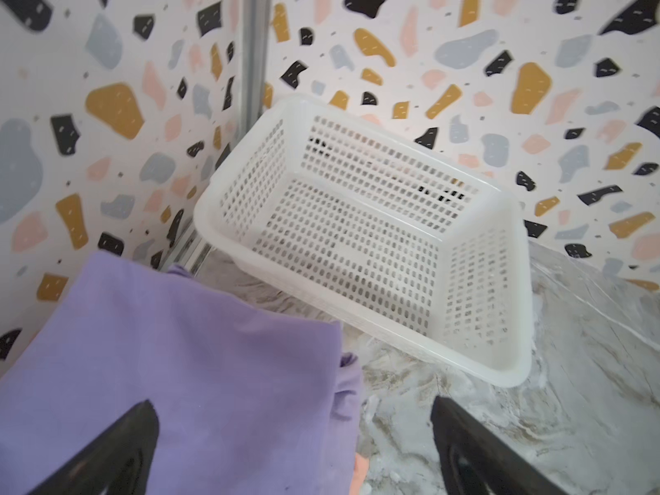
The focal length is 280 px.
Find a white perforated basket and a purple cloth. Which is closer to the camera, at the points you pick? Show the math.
White perforated basket: pixel (334, 208), depth ≈ 43.1 cm
Purple cloth: pixel (133, 353), depth ≈ 18.6 cm
Comparison: 18.6 < 43.1
Closer to the camera: purple cloth
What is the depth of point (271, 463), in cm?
16.0
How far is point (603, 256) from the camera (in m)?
0.50
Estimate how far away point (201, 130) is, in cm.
37.1
